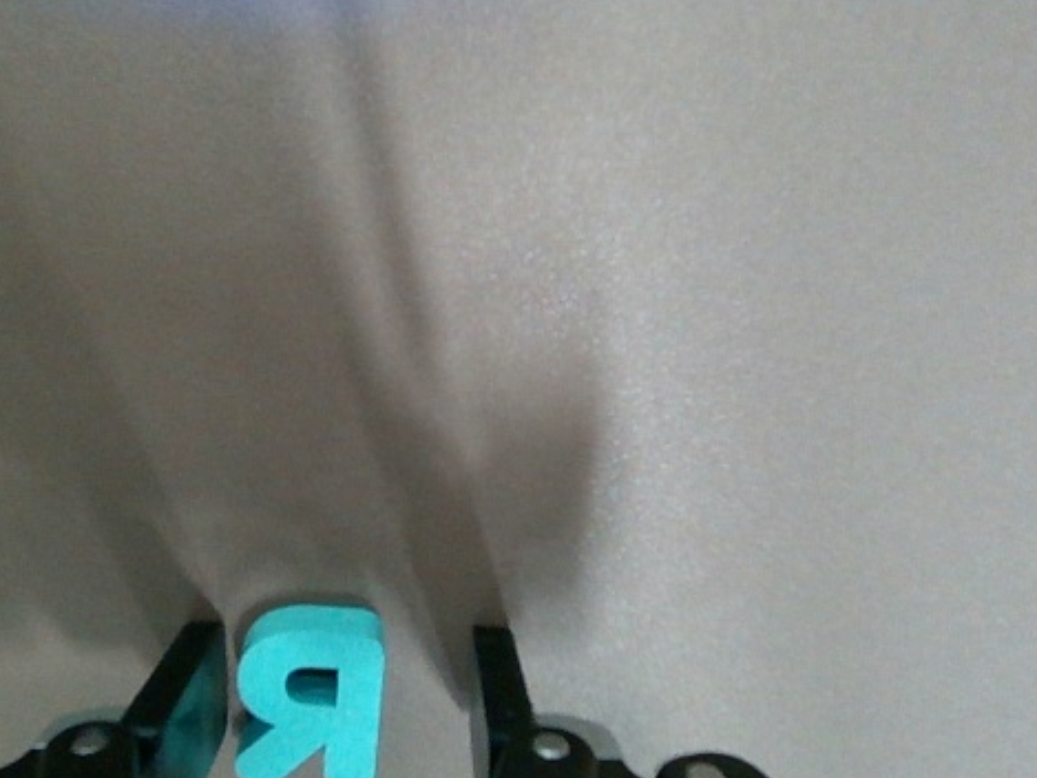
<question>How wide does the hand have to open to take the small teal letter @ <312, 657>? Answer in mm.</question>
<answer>Approximately 24 millimeters.</answer>
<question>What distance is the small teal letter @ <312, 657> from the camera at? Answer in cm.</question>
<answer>14.3 centimeters or so.</answer>
